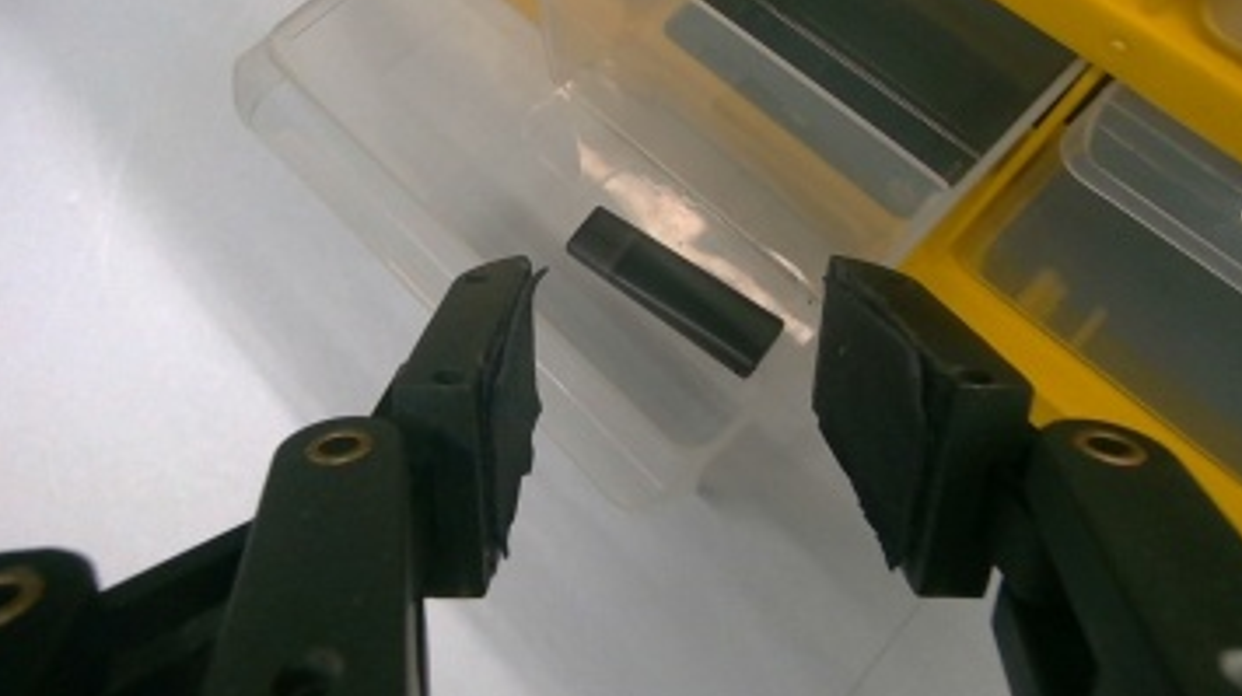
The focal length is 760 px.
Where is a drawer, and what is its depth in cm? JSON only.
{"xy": [404, 106], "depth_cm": 26.1}
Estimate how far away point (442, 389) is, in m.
0.073
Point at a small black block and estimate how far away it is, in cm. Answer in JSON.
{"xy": [673, 292], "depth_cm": 20.5}
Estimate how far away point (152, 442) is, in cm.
22.0
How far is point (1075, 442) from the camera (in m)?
0.070
